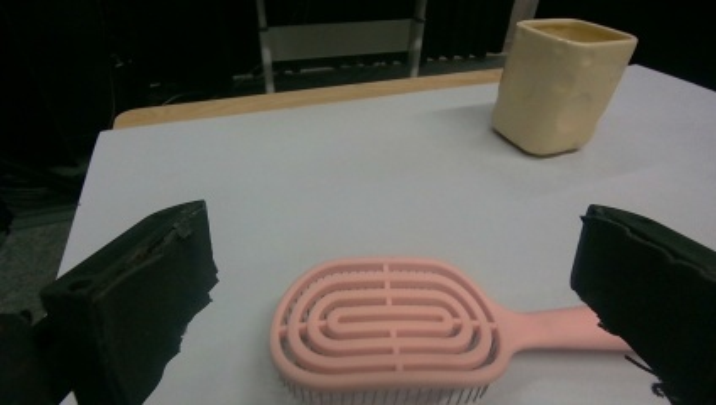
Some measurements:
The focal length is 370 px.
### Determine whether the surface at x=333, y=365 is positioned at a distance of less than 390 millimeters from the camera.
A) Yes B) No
A

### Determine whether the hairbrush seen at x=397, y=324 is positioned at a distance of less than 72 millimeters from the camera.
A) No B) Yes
A

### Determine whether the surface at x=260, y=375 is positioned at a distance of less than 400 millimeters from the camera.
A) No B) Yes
B

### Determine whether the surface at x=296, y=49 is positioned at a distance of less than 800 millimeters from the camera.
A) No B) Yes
A

